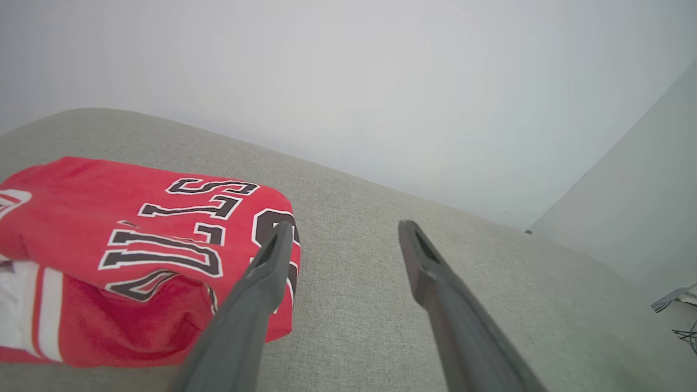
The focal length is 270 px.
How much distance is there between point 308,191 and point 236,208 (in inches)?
5.97

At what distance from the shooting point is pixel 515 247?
0.443m

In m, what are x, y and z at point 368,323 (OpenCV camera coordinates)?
(0.020, 0.118, 0.236)

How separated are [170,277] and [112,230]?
0.046 meters

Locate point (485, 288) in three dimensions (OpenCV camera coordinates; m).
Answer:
(0.171, 0.122, 0.327)

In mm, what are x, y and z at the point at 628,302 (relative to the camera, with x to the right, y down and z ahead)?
(488, 197, 438)

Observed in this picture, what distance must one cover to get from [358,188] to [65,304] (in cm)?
33.5

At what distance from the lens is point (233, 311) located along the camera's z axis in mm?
66

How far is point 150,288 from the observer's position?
0.149 metres

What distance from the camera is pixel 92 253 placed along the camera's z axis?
142 millimetres

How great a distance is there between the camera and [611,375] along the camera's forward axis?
0.290m

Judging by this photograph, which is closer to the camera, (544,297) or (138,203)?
(138,203)

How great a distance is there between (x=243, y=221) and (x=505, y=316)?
302mm

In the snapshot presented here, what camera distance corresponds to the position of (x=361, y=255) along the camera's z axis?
29.8cm

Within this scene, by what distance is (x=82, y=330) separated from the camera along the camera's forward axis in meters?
0.139

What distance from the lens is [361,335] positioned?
0.740ft

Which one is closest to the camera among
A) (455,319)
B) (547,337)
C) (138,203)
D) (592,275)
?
(455,319)

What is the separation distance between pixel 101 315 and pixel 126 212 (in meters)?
0.074

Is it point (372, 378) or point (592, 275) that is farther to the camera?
point (592, 275)

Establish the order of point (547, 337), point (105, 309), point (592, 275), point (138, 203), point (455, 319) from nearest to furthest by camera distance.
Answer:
point (455, 319) < point (105, 309) < point (138, 203) < point (547, 337) < point (592, 275)

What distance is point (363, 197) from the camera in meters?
0.400

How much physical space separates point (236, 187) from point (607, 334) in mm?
511

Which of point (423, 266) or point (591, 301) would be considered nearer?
point (423, 266)
